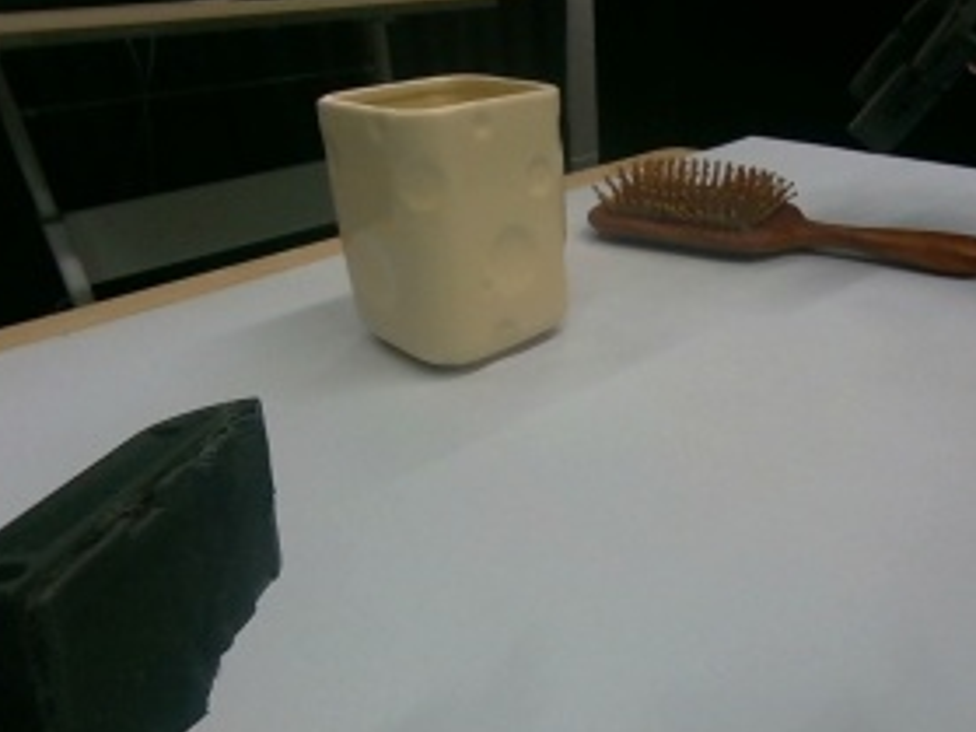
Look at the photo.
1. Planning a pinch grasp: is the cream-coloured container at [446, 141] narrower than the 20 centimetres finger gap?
yes
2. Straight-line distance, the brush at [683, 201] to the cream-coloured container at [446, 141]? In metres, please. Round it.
0.20 metres
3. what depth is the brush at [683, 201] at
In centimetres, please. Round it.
45 centimetres
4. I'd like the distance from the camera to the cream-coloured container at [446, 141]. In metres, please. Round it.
0.29 metres
